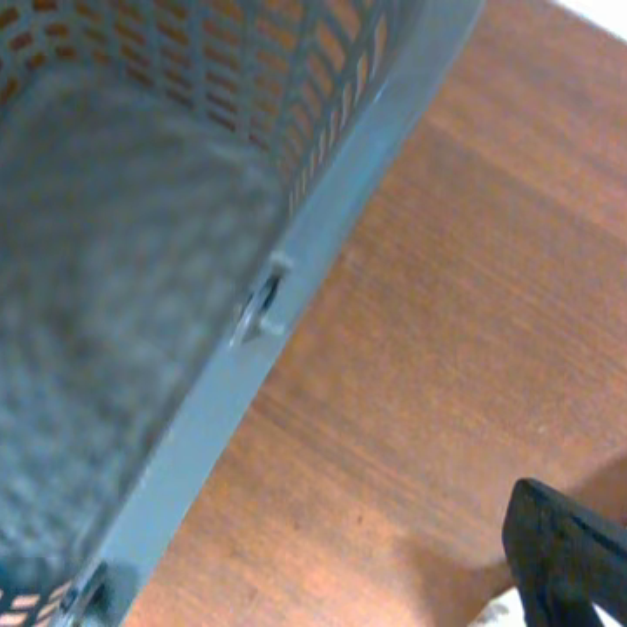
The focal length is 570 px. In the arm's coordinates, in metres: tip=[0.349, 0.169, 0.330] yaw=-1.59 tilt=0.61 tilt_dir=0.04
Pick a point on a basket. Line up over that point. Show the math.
Basket: at (18, 197)
Going straight down, the gripper lands at: (251, 428)
Gap right in the picture ≈ -0.175 m
Gap up in the picture ≈ 0.172 m
Picture right, in the arm's axes = (cos(yaw), sin(yaw)) = (cos(-1.59), sin(-1.59)) = (-0.019, -1.000)
Picture up, in the arm's axes = (-sin(yaw), cos(yaw)) = (1.000, -0.019)
Move = gap right × picture right + gap up × picture up = -0.175 × (-0.019, -1.000) + 0.172 × (1.000, -0.019) = (0.175, 0.172) m
Target = tip + move = (0.349, 0.169) + (0.175, 0.172) = (0.524, 0.341) m
Length of the move = √(0.175² + 0.172²) = 0.245 m
Lined up to begin with (within 0.02 m)? 0.245 ≥ 0.02, so no
